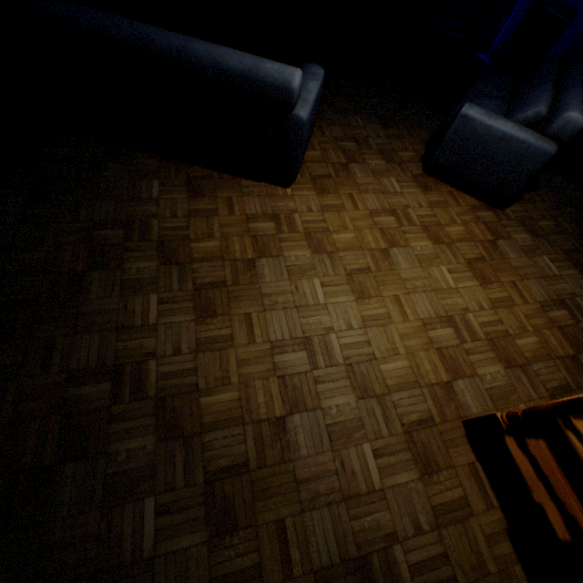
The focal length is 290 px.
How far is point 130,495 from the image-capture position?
1.52m

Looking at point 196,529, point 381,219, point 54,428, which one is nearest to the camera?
point 196,529

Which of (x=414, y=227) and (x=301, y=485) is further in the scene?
(x=414, y=227)

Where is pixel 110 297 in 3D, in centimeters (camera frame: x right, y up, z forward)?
(-128, -4, 207)

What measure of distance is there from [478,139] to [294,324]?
8.73ft

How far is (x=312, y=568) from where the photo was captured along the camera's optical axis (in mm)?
1483

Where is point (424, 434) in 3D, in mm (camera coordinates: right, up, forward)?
(869, -940, 1910)

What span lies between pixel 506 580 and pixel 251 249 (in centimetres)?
261

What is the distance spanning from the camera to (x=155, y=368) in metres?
1.87

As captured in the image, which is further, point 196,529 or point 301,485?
point 301,485

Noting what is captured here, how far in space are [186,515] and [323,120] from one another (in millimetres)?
4153

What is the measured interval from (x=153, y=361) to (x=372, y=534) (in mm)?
1625

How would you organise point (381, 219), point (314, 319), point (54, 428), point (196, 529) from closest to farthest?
point (196, 529) < point (54, 428) < point (314, 319) < point (381, 219)

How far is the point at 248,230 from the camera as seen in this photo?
259 cm

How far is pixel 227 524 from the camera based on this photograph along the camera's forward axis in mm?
1523

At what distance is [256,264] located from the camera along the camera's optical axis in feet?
7.92

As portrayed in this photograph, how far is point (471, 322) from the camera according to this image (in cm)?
244

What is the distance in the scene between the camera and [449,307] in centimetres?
249

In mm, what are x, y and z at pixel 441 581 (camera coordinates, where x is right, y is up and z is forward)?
(789, -1528, 1535)

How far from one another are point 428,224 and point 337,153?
4.40 ft

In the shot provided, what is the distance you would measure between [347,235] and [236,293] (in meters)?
1.21

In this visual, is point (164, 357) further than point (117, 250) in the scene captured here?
No

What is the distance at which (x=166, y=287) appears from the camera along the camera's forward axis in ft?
7.14
